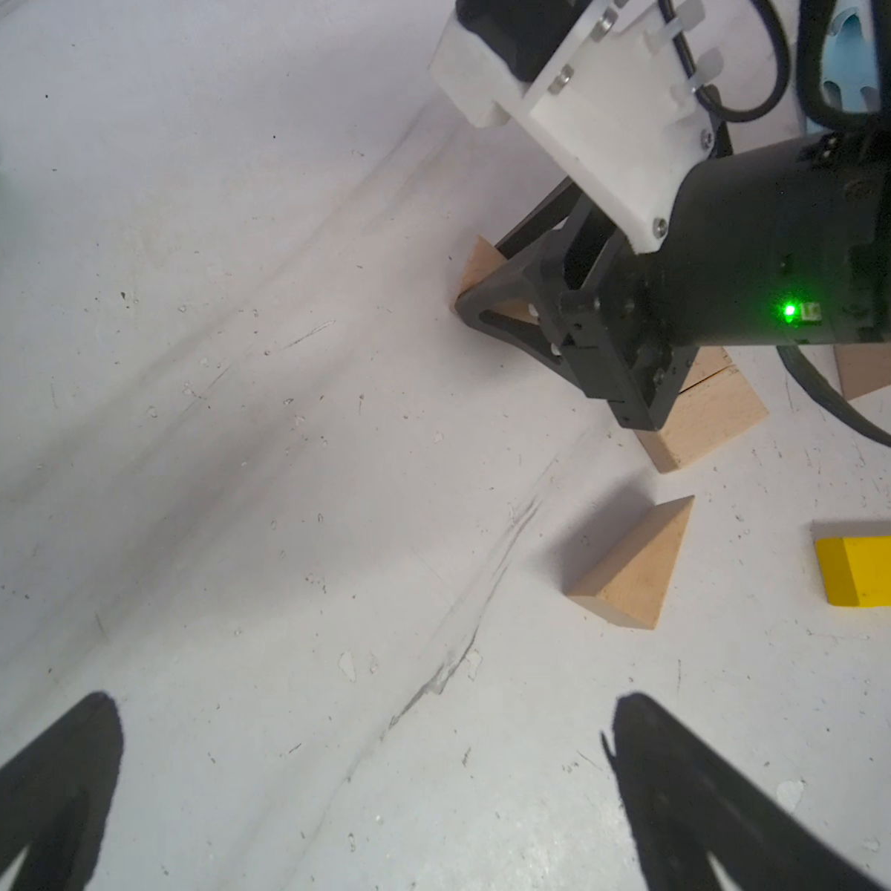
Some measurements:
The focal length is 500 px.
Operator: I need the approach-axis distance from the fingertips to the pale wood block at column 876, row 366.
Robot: 0.182 m
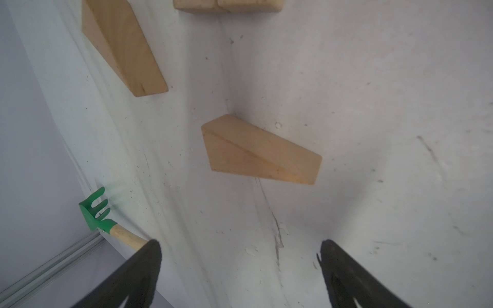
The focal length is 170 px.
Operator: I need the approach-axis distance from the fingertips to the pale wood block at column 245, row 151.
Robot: 0.017 m
